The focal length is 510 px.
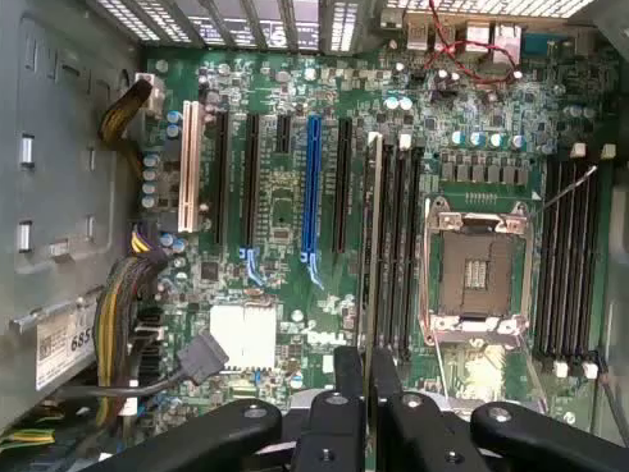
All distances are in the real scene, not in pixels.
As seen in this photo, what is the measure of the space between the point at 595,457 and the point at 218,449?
0.215ft

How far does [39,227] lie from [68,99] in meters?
0.067

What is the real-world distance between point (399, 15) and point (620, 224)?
20.4cm

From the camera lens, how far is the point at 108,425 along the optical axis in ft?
0.936

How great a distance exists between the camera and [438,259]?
34.3cm

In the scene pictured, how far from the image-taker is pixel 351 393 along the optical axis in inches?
4.61

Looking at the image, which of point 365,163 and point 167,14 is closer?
point 167,14

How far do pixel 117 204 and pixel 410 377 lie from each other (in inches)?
8.89

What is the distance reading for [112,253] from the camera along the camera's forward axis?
0.318 m

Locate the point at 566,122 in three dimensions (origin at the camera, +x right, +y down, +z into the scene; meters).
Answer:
(0.172, -0.078, 0.337)

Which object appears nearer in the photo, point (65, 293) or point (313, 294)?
point (65, 293)

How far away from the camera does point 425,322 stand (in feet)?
1.131

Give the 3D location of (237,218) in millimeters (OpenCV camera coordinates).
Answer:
(-52, -12, 342)

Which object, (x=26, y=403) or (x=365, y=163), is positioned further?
(x=365, y=163)

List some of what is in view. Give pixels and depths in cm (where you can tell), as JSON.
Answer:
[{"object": "CPU socket", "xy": [475, 270], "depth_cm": 34.4}, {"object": "ram", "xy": [370, 251]}]

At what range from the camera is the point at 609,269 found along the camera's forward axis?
0.343m

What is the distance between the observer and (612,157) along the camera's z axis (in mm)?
321

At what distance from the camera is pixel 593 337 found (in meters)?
0.348
